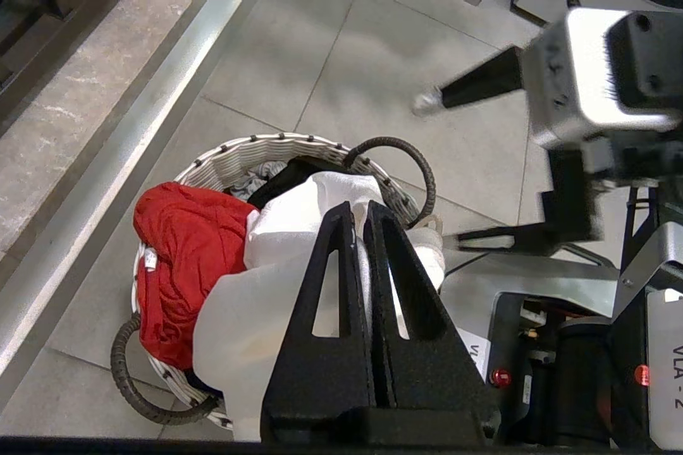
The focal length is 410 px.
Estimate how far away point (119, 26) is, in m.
0.631
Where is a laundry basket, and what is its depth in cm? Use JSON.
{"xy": [246, 155], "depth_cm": 56.8}
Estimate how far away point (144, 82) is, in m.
0.642
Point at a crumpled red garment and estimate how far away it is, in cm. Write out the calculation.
Position in the image: (184, 266)
Endpoints: (170, 364), (197, 188)
Apparent size = √((197 − 170)² + (364 − 188)²) = 178 px
Actual size ≈ 19.5 cm
Depth = focal length × actual size / apparent size = 410 × 19.5 / 178 = 44.9 cm
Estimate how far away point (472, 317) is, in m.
0.627
